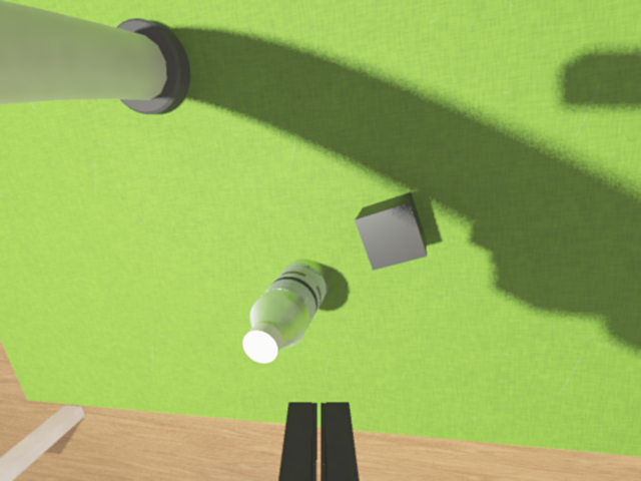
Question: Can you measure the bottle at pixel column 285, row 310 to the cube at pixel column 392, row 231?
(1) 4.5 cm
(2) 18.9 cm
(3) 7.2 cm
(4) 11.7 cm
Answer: (4)

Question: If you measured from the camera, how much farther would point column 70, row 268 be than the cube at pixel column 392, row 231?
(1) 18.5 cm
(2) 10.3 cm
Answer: (1)

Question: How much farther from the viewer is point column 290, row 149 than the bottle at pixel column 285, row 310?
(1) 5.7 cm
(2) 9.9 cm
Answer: (1)

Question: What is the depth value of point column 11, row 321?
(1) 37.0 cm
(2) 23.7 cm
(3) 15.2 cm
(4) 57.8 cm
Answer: (4)

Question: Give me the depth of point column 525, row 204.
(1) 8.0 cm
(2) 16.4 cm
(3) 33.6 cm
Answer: (3)

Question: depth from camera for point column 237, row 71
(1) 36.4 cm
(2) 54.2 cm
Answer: (1)

